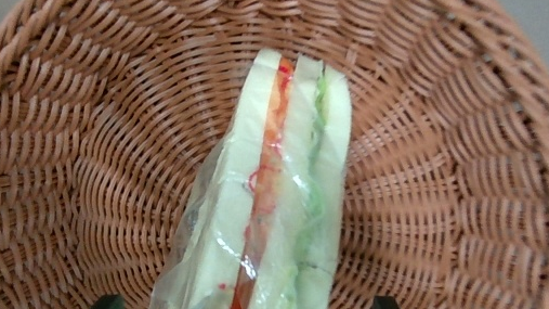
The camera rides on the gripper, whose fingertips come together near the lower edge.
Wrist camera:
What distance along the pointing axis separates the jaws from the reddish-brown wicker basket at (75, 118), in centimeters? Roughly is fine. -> 8
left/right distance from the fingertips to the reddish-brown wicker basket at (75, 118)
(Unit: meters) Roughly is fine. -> left by 0.10
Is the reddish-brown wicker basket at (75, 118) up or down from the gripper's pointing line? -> up
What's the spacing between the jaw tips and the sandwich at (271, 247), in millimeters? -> 40
